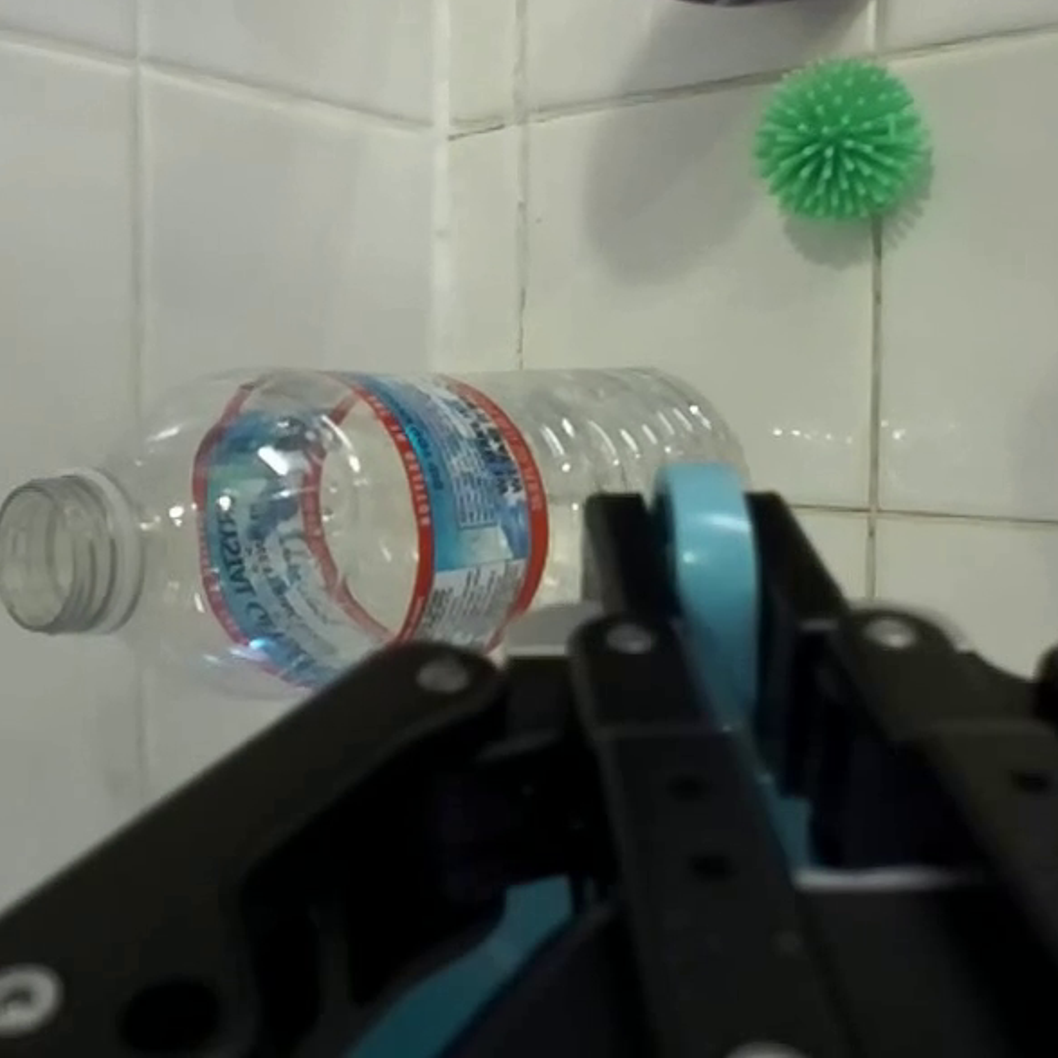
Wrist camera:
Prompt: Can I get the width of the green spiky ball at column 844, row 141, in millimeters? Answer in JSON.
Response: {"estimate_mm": 40}

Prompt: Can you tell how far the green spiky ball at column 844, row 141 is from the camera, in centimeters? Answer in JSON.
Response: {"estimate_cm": 30.3}

